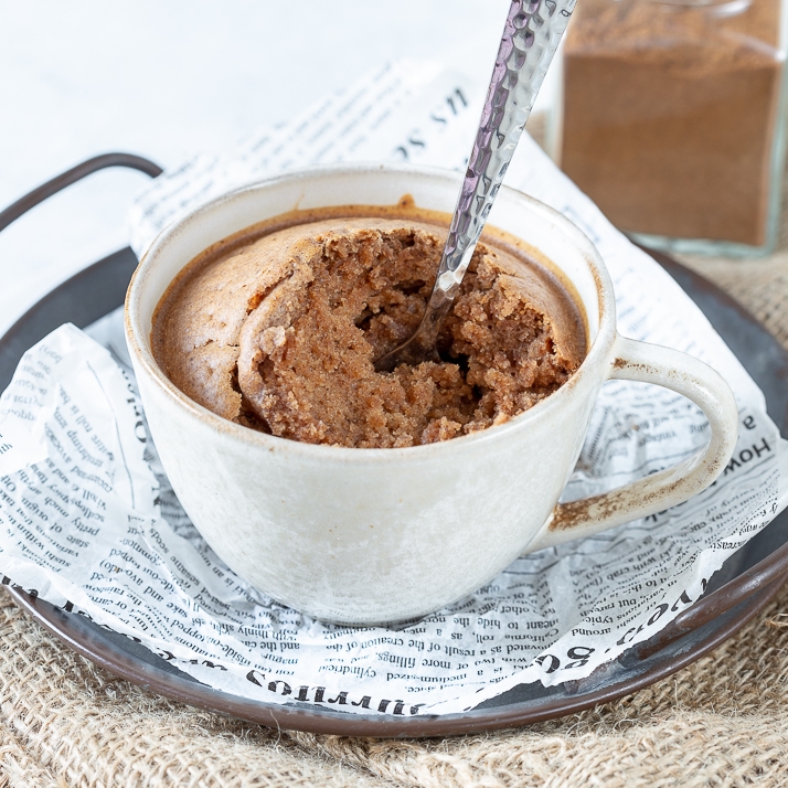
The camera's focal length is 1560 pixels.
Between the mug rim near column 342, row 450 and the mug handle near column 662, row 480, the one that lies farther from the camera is the mug handle.
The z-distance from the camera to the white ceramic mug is 289 millimeters.
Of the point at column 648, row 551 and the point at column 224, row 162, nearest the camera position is the point at column 648, row 551.
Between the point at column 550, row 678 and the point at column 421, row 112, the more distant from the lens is the point at column 421, row 112.
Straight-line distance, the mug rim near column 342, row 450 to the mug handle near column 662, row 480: 85 millimeters.
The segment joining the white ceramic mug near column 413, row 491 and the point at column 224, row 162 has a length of 167 millimeters.
